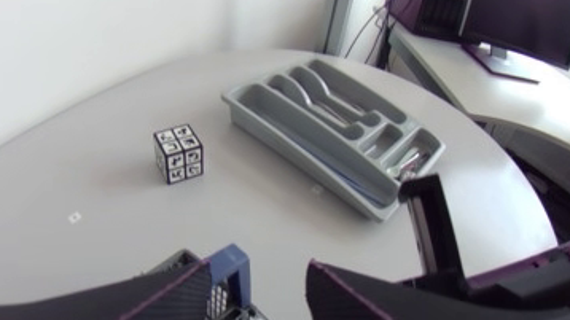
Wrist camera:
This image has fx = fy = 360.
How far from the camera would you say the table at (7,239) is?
about 43.7 cm
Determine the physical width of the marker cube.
about 7.2 cm
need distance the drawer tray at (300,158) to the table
about 47.4 cm
